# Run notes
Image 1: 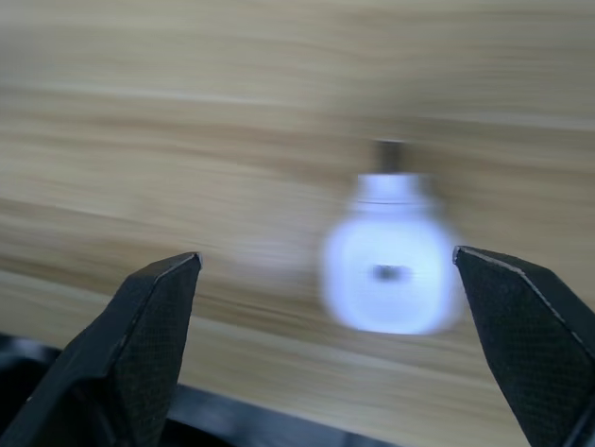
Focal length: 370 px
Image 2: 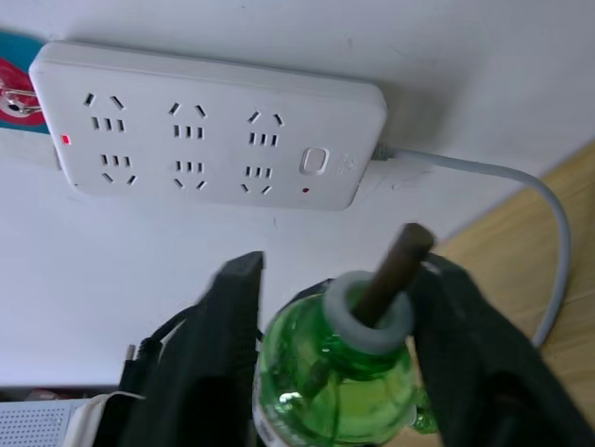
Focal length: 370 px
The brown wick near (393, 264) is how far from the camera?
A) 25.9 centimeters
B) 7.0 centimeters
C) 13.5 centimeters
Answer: B)
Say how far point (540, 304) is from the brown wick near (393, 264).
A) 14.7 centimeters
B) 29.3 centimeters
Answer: B)
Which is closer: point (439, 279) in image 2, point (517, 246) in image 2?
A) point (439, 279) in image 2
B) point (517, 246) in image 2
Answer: A)
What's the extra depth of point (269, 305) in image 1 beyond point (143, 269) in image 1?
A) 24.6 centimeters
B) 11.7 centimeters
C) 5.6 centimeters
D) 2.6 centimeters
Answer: B)
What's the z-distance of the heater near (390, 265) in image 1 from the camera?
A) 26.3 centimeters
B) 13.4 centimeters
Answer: B)
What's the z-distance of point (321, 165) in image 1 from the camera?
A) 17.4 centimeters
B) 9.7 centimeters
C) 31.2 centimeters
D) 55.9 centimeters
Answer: A)
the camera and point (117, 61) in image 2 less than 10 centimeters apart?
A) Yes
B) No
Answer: B)
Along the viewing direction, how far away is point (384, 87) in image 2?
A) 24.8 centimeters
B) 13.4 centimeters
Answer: A)
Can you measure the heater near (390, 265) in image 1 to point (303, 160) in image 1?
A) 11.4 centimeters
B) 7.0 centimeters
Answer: B)
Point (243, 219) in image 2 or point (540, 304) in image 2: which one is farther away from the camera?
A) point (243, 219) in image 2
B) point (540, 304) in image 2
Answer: A)
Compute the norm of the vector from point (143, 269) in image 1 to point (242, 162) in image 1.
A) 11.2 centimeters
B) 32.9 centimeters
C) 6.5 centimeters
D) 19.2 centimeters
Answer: A)
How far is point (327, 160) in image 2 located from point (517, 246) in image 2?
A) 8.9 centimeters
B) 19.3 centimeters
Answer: B)
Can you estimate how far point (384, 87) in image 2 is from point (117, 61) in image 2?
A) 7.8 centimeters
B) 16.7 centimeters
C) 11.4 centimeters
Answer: B)
